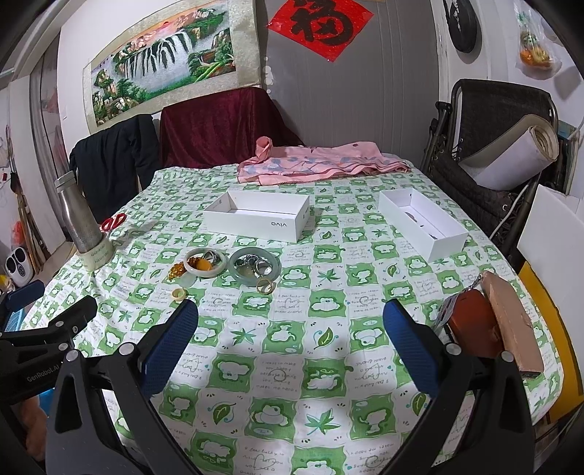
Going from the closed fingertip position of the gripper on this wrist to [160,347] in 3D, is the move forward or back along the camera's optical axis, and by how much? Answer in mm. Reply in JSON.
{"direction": "back", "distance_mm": 60}

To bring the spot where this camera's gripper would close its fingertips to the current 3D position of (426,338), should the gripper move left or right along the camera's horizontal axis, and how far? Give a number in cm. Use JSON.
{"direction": "right", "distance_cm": 5.2}

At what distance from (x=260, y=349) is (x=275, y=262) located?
13.7 cm

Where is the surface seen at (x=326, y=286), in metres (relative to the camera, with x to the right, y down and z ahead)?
(0.048, 0.062, 0.290)

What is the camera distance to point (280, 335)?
233 millimetres

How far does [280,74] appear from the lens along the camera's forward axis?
75.7 centimetres

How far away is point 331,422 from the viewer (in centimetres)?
14.9

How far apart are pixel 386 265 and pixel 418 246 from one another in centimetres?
7.3

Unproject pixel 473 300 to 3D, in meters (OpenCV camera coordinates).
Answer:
(0.239, 0.079, 0.210)

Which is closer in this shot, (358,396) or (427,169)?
(358,396)

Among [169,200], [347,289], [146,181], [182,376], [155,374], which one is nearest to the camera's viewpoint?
[155,374]

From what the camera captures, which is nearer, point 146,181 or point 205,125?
point 205,125

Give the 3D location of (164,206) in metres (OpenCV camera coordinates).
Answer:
(-0.346, -0.091, 0.548)

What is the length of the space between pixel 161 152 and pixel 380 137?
0.950 m

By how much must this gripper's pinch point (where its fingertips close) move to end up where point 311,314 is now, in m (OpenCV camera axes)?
(0.024, 0.053, 0.127)

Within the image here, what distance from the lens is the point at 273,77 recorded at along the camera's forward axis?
76.7cm

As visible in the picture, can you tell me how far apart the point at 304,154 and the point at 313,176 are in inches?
11.42

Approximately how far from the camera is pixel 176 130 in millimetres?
732

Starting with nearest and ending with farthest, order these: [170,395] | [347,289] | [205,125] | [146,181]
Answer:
[170,395] < [347,289] < [205,125] < [146,181]

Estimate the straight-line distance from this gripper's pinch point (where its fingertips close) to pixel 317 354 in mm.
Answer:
119

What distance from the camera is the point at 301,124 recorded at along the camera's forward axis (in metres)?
0.877

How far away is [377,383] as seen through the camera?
17.5 centimetres

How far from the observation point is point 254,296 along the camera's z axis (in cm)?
28.6

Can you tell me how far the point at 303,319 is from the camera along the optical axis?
25.1 centimetres

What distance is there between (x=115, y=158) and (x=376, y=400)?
4.005ft

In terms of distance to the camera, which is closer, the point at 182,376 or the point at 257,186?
the point at 182,376

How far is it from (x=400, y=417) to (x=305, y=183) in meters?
0.547
